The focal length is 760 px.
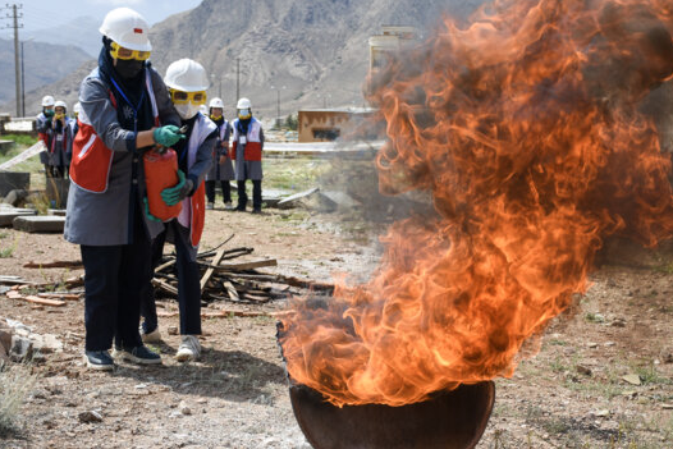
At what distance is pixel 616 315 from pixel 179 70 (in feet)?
15.9

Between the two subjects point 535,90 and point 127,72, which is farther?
point 127,72

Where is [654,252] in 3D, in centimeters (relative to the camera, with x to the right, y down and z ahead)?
(230, 20, 541)

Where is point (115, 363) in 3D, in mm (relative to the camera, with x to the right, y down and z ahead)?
(-1609, 1018, 5679)

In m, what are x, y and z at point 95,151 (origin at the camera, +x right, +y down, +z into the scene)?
(-1.64, -0.50, 5.26)

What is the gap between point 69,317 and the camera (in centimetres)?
697

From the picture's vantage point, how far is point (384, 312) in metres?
3.75

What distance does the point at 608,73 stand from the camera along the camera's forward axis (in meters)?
4.18

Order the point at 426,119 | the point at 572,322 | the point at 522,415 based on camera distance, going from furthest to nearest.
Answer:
the point at 572,322
the point at 522,415
the point at 426,119

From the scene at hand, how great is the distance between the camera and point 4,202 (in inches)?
556

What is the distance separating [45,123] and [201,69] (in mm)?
11015

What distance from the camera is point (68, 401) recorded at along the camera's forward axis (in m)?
4.91

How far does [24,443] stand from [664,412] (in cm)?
395

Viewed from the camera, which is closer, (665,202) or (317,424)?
(317,424)

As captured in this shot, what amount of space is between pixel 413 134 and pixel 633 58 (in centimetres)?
134

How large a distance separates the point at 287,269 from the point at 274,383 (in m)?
4.18

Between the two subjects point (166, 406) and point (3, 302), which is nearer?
point (166, 406)

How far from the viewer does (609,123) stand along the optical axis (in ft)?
13.7

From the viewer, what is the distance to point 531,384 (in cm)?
555

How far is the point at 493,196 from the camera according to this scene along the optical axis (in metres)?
3.90

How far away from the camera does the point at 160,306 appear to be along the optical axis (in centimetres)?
749

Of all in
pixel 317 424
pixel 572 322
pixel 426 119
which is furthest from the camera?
pixel 572 322

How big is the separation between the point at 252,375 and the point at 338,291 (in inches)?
58.5
